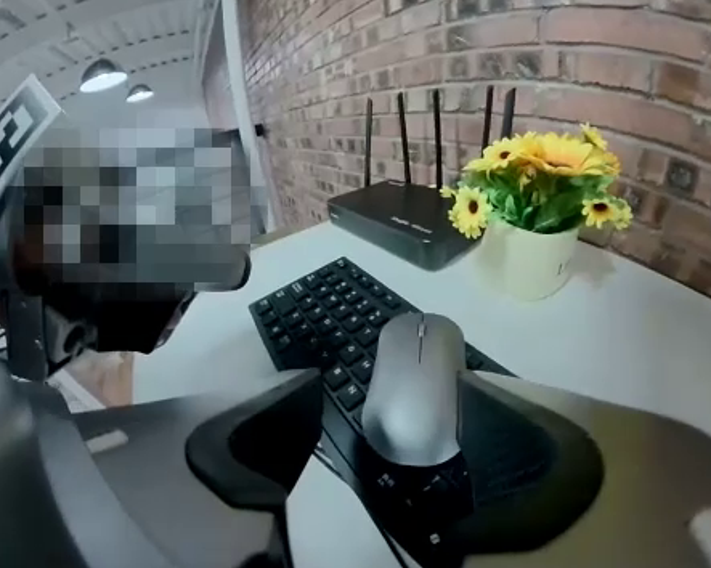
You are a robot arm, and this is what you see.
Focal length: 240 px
Judge whether the black keyboard at pixel (323, 305) lies more than 400 millimetres away from the camera. True or false?
=> False.
Is the spot at pixel (318, 111) in front of the spot at pixel (445, 384), as seen from the camera? True or false?
=> False.
How much distance separates the camera from the grey mouse at pixel (413, 389)? Give it in millimetres. Roughly is fine. Number only.
=> 132
how far away is the spot at pixel (318, 273) from the camera in this shot
Give it in millimetres. Roughly is fine. Number only.
=> 275
From the camera, how far is the spot at pixel (204, 324)? Give it in millimetres. Roughly is fine. Number only.
=> 281
